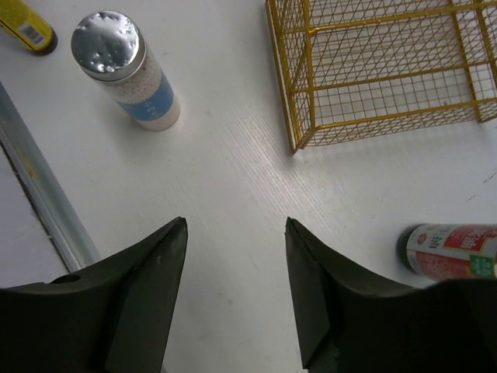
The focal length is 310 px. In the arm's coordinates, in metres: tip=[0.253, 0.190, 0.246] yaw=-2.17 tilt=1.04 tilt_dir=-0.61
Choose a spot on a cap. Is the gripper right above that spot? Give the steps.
Cap: pixel (107, 42)
Going straight down, the gripper lands at: (240, 232)
Offset right in the image ~ -0.109 m
Offset up in the image ~ 0.149 m
Image right, in the arm's axes = (cos(yaw), sin(yaw)) = (cos(-2.17), sin(-2.17)) = (-0.564, -0.826)
Image up, in the arm's axes = (-sin(yaw), cos(yaw)) = (0.826, -0.564)
Move = offset right * image right + offset up * image up = -0.109 * (-0.564, -0.826) + 0.149 * (0.826, -0.564) = (0.185, 0.006) m
Goal = tip + move = (0.253, 0.190) + (0.185, 0.006) = (0.438, 0.196) m
Length of the move = sqrt(0.185**2 + 0.006**2) = 0.185 m
Lined up (within 0.02 m)? 0.185 >= 0.02, so no
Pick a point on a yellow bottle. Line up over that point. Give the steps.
Yellow bottle: pixel (19, 19)
Going straight down, the gripper lands at: (240, 232)
Offset right in the image ~ -0.259 m
Offset up in the image ~ 0.241 m
Image right, in the arm's axes = (cos(yaw), sin(yaw)) = (cos(-2.17), sin(-2.17)) = (-0.564, -0.826)
Image up, in the arm's axes = (-sin(yaw), cos(yaw)) = (0.826, -0.564)
Move = offset right * image right + offset up * image up = -0.259 * (-0.564, -0.826) + 0.241 * (0.826, -0.564) = (0.345, 0.078) m
Goal = tip + move = (0.253, 0.190) + (0.345, 0.078) = (0.598, 0.268) m
Length of the move = sqrt(0.345**2 + 0.078**2) = 0.354 m
Lined up already (within 0.02 m)? 0.354 >= 0.02, so no
